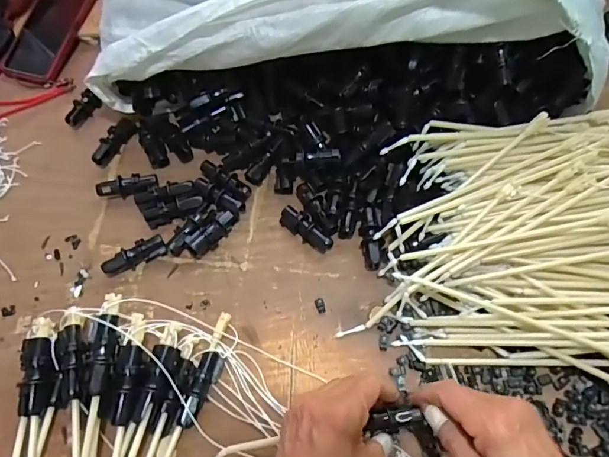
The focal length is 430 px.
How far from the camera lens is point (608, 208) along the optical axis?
386 millimetres

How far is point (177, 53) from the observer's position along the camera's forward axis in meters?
0.453

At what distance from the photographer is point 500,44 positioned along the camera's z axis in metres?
0.441

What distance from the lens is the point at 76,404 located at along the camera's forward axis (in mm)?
382

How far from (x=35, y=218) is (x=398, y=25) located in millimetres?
454

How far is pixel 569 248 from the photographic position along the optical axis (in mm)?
400

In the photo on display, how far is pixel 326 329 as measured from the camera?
430 mm

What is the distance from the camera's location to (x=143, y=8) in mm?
468

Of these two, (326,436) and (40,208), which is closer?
(326,436)

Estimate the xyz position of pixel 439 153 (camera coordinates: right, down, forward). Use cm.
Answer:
(14.0, -7.8, 44.7)

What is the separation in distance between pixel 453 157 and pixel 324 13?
19.2 centimetres

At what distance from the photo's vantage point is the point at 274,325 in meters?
0.434

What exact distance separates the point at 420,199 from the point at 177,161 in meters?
0.293

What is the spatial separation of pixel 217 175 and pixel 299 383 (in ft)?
0.795

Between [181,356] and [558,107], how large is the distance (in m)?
0.478

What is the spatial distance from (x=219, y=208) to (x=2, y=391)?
273 millimetres

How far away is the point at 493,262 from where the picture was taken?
0.412 metres

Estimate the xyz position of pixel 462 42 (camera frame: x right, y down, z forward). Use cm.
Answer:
(16.4, -19.4, 44.8)

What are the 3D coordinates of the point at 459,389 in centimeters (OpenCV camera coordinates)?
(11.0, 11.4, 30.5)

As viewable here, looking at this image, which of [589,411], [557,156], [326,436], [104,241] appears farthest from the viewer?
[104,241]

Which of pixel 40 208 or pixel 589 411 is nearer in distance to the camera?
pixel 589 411

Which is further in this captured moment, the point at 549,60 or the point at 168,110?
the point at 168,110

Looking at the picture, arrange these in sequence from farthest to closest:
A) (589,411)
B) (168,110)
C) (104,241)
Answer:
(168,110) > (104,241) > (589,411)
